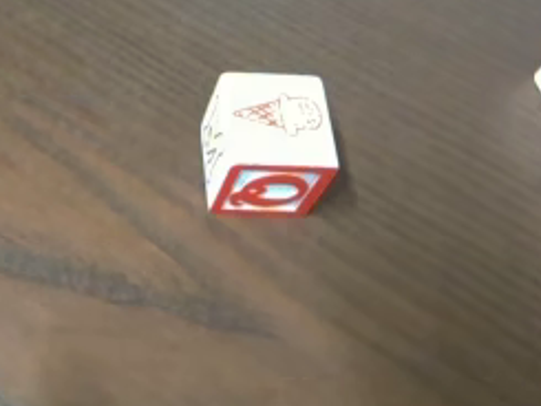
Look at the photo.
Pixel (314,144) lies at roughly 7.8 in from the camera.
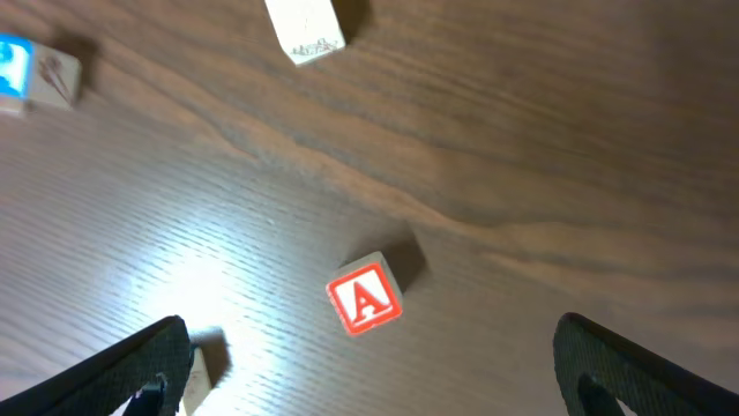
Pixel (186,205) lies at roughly 8.8 in from the camera.
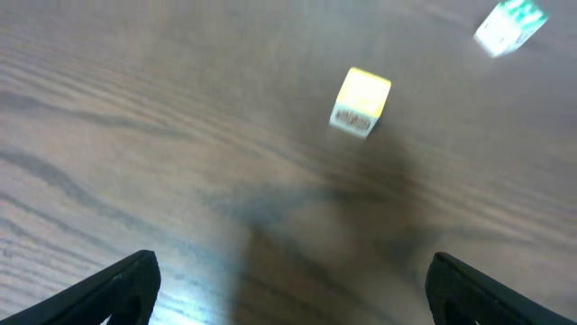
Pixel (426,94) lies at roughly 9.2 in from the camera.
